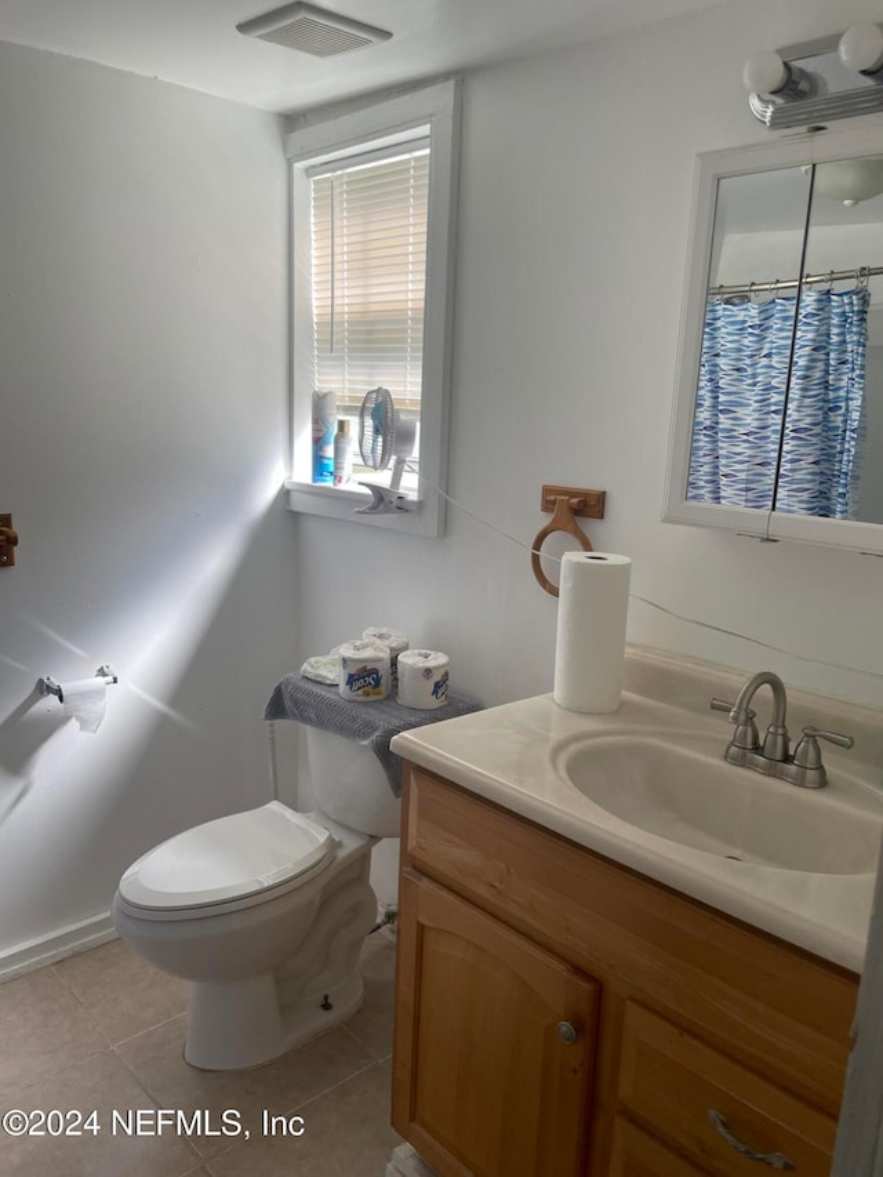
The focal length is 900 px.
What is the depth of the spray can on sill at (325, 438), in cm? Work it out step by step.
Opposite edges: (325, 390), (325, 485)
Physical size ≈ 25.3 cm
Apparent size = 485 - 390 = 95 px
Depth = focal length · physical size / apparent size = 900 · 25.3 / 95 = 239.7 cm
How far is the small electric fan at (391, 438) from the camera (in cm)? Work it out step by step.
Opposite edges: (376, 387), (398, 490)
Physical size ≈ 24.9 cm
Apparent size = √((398 - 376)² + (490 - 387)²) = 105 px
Depth = focal length · physical size / apparent size = 900 · 24.9 / 105 = 213.4 cm
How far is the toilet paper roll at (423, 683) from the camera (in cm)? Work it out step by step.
Opposite edges: (423, 649), (423, 710)
Physical size ≈ 13.3 cm
Apparent size = 710 - 649 = 61 px
Depth = focal length · physical size / apparent size = 900 · 13.3 / 61 = 196.2 cm
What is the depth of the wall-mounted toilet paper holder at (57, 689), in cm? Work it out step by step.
Opposite edges: (38, 692), (118, 677)
Physical size ≈ 19.3 cm
Apparent size = √((118 - 38)² + (692 - 677)²) = 81 px
Depth = focal length · physical size / apparent size = 900 · 19.3 / 81 = 214.4 cm
